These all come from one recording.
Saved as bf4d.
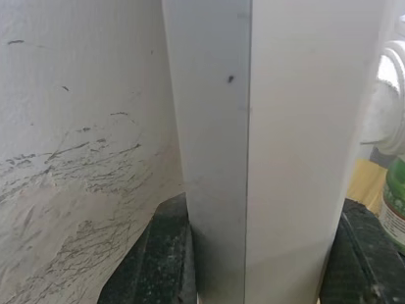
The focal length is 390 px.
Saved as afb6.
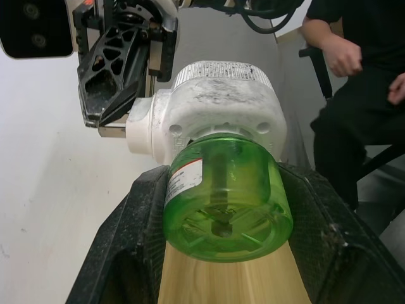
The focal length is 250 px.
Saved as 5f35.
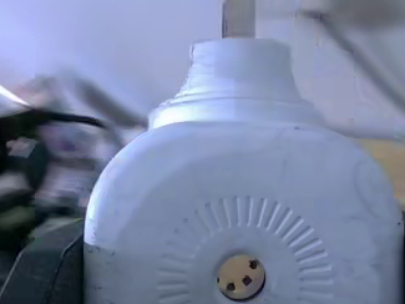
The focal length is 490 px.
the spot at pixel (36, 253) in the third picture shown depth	7.8 centimeters
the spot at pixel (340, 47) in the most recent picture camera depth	35.6 centimeters
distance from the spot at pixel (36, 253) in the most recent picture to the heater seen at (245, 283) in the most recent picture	3.4 centimeters
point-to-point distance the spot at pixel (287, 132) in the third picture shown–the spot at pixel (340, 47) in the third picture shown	29.3 centimeters
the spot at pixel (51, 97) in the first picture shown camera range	9.5 centimeters
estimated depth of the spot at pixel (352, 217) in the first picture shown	7.5 centimeters
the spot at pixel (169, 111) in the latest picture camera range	9.5 centimeters
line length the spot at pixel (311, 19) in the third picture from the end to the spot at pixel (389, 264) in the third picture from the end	4.1 centimeters
